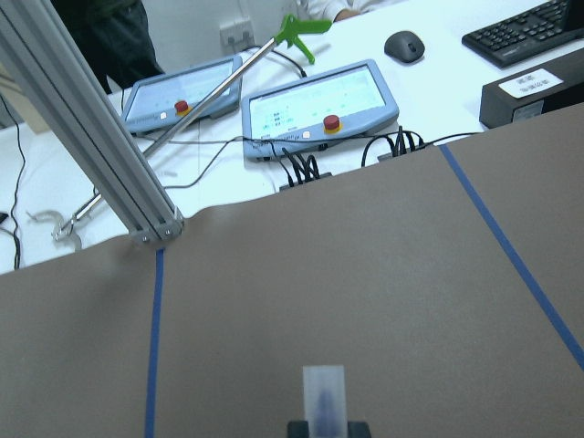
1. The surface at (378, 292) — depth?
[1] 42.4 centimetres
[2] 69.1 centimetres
1
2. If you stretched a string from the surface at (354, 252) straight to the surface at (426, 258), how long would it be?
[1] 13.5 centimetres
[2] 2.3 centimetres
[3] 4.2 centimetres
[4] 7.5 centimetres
4
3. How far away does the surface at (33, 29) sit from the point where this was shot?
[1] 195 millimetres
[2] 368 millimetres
2
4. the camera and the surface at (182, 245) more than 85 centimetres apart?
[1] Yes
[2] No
2
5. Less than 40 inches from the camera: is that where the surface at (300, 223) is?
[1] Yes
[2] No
1
